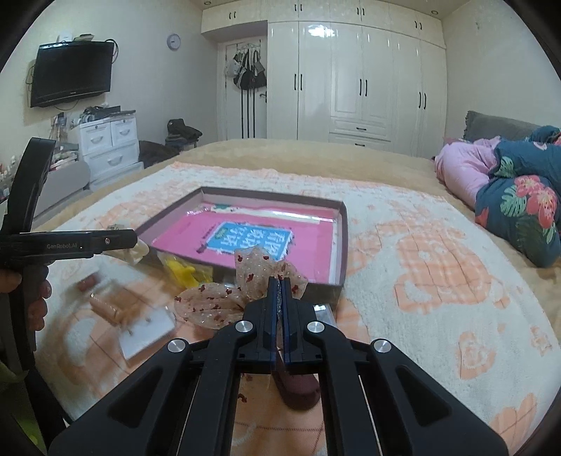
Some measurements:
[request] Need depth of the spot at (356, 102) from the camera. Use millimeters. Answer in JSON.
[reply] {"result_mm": 2134}
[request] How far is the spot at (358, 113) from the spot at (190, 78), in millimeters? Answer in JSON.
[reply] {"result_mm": 2213}
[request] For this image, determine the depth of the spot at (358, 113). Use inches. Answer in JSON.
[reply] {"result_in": 86.6}
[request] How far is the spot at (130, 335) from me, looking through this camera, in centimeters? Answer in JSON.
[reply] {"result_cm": 15.7}
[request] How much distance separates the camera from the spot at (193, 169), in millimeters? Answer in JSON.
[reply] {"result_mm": 720}
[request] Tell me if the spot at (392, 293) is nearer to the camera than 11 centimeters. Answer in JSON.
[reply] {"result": false}
